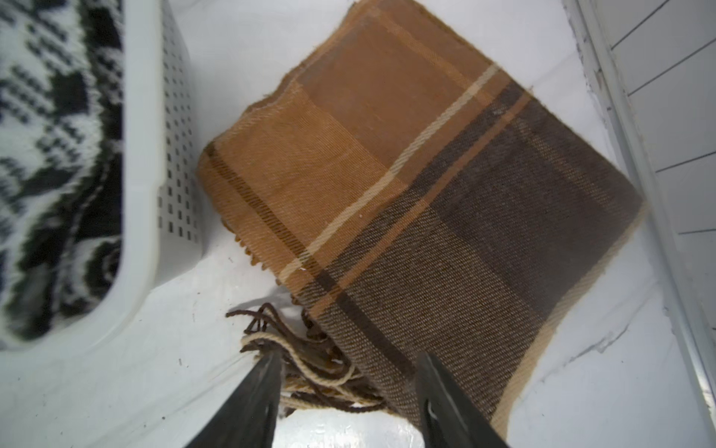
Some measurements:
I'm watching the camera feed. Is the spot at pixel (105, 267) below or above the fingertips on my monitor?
In the camera image, the spot at pixel (105, 267) is above the fingertips.

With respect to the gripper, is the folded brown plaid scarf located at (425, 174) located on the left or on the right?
Confirmed: right.

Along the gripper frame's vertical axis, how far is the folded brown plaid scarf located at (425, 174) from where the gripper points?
The gripper should go 1.4 inches up.

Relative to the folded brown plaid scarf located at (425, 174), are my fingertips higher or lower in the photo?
The fingertips are lower in the photo.

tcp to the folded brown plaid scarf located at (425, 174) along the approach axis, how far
Around 4.5 inches forward.

